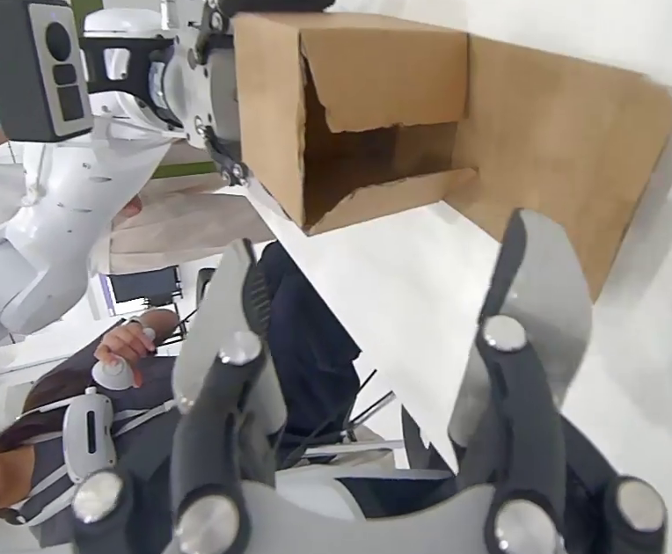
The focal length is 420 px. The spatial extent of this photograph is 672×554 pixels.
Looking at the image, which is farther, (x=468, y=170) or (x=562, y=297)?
(x=468, y=170)

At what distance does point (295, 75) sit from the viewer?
0.511ft

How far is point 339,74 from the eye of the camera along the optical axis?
0.15 metres

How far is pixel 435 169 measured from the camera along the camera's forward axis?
0.21 meters

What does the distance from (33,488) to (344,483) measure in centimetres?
67.1

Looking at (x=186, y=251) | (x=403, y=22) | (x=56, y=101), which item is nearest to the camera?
(x=403, y=22)

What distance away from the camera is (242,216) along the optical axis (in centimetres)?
120.4

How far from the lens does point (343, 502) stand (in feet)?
1.37

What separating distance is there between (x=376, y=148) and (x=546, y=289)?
0.17 metres

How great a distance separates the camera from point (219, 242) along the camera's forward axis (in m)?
1.20

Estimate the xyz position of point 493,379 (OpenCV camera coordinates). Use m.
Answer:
(0.030, 0.020, 0.079)

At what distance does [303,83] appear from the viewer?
15.7 cm

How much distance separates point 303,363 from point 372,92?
603mm

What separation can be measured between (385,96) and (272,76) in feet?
0.17

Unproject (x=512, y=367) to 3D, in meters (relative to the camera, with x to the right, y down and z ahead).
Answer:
(0.034, 0.018, 0.079)

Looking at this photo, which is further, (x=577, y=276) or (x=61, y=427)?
(x=61, y=427)

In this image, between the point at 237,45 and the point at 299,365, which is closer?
the point at 237,45

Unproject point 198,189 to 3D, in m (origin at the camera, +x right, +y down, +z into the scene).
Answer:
(-0.389, -0.245, 1.199)

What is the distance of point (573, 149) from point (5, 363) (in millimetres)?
6938

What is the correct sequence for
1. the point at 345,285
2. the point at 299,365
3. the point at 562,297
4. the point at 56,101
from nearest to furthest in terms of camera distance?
the point at 562,297, the point at 56,101, the point at 345,285, the point at 299,365

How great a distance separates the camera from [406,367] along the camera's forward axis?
31.1 cm

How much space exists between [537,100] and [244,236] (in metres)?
1.12

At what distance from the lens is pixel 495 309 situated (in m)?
0.09
